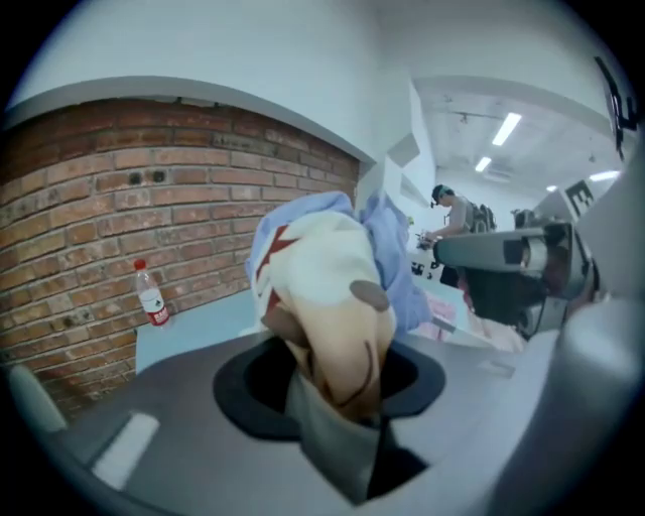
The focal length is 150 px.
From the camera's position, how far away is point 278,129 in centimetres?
50.1

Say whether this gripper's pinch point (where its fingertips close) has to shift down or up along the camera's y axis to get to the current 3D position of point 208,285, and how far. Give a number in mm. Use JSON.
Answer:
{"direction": "down", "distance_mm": 70}

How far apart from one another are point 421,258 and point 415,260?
58 mm

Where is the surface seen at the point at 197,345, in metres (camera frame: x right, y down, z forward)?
(-0.349, 0.259, 0.310)

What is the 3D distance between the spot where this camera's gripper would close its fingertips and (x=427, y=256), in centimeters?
142.7

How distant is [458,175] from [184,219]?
21.093 feet

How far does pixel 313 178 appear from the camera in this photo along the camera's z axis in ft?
2.36

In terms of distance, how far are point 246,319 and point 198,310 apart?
0.19 metres

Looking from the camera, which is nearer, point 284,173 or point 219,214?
point 219,214

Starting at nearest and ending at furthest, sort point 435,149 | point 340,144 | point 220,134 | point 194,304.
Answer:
point 220,134 < point 194,304 < point 340,144 < point 435,149

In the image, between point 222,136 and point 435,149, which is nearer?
point 222,136

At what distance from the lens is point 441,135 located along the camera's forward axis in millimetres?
2461

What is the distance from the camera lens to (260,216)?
567 millimetres

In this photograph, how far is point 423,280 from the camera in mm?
787

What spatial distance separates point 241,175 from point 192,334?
537 millimetres

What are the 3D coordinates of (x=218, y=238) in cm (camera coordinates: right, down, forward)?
(-36.1, -4.6, 46.3)

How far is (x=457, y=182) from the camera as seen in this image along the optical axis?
3.86 meters

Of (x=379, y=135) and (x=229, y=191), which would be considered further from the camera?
(x=379, y=135)

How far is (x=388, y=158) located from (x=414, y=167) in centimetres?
114.4

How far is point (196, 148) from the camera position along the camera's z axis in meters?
0.33

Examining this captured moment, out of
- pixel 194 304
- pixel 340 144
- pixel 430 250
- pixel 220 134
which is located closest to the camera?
pixel 220 134

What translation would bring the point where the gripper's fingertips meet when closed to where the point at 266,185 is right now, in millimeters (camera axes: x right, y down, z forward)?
(-230, -311, 440)

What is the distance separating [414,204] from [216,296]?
3484 mm

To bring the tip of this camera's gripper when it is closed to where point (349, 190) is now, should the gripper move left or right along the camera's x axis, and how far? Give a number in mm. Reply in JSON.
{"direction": "right", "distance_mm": 164}

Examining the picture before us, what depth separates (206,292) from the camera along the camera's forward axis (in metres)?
0.46

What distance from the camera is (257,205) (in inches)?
21.43

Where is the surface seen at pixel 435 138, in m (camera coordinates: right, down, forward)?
(2.714, -2.734, 2.671)
